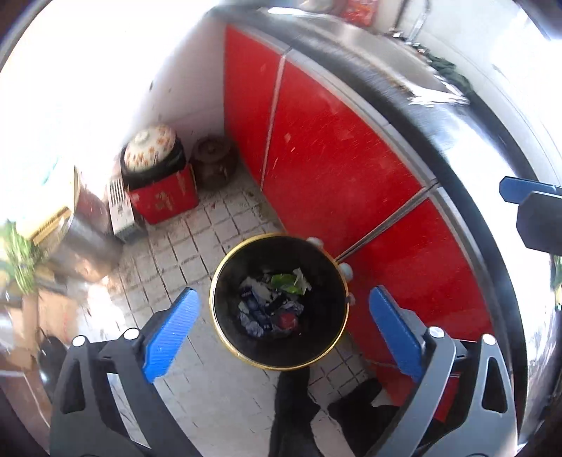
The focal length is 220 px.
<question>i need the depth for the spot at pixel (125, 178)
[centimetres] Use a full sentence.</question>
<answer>The spot at pixel (125, 178) has a depth from the camera of 64.0 cm.</answer>
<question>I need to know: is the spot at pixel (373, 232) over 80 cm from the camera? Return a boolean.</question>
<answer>false</answer>
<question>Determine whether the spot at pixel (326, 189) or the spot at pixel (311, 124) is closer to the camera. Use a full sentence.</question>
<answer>Comparing the spot at pixel (326, 189) with the spot at pixel (311, 124), the nearer to the camera is the spot at pixel (311, 124).</answer>
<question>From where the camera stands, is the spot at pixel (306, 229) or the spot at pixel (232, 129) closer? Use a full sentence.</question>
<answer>In the depth comparison of the spot at pixel (306, 229) and the spot at pixel (232, 129), the closer one is the spot at pixel (306, 229).</answer>
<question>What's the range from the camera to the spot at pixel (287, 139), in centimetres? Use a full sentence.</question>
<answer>From the lens, the spot at pixel (287, 139) is about 52.2 cm away.</answer>
